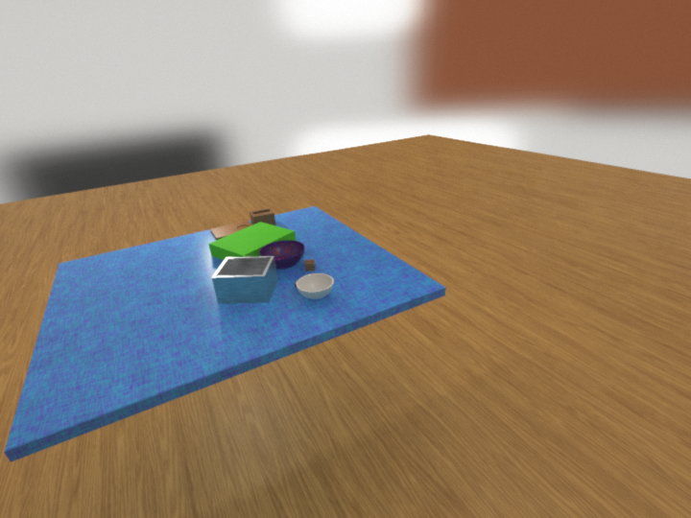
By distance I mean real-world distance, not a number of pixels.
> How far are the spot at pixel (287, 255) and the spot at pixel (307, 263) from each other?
0.136 meters
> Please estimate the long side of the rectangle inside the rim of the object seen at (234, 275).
0.126 meters
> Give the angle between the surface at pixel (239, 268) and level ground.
90°
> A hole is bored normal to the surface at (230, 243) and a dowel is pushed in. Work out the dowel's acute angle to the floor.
90°
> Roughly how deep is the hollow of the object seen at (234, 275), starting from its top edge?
0.074 meters
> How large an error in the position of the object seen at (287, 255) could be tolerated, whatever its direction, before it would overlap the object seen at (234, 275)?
0.043 meters
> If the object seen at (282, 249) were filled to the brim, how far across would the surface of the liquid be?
0.141 meters
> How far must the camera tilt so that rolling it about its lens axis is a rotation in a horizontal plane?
64°
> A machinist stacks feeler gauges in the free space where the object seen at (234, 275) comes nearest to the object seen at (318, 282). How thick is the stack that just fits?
0.074 meters
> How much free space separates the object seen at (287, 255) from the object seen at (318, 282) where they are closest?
0.116 meters
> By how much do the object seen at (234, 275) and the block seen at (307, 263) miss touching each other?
0.091 meters
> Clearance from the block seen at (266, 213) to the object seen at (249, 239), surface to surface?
0.050 meters
